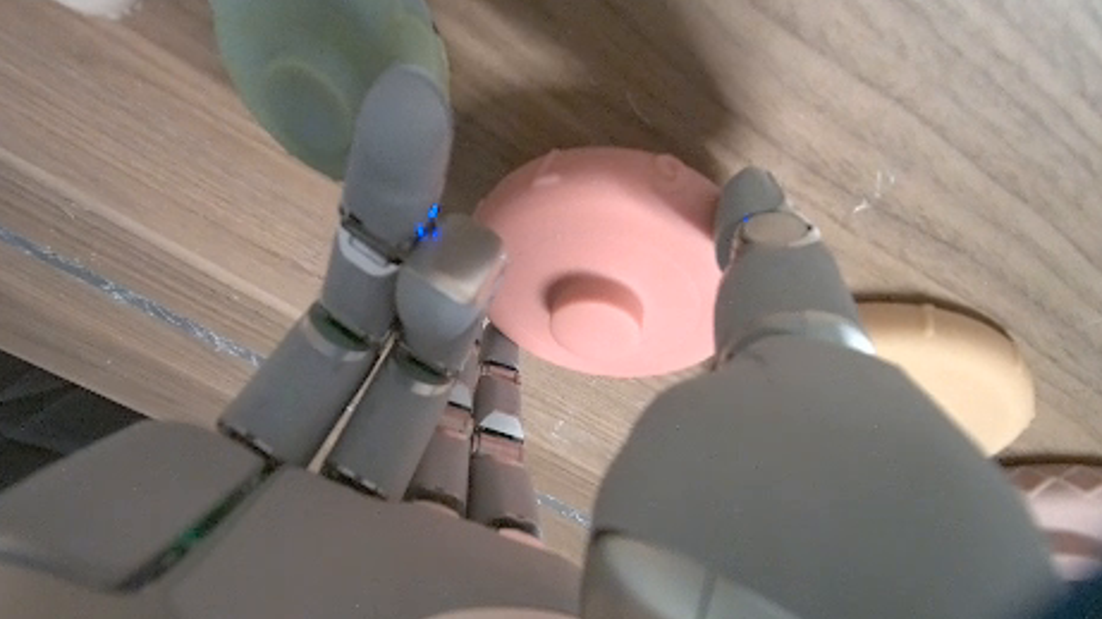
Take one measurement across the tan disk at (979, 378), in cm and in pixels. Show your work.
Real size: about 5.6 cm
Edges: (894, 301), (1027, 422)
Size in pixels = sqrt((1027 - 894)^2 + (422 - 301)^2) = 180 px
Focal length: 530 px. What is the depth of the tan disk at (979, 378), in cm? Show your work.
Distance = focal length * real size / size in pixels = 530 * 5.6 / 180 = 16.5 cm
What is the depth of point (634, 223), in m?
0.125
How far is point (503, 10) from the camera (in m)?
0.130
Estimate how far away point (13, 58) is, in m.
0.192
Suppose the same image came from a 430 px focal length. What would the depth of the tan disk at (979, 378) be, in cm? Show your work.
Distance = focal length * real size / size in pixels = 430 * 5.6 / 180 = 13.4 cm
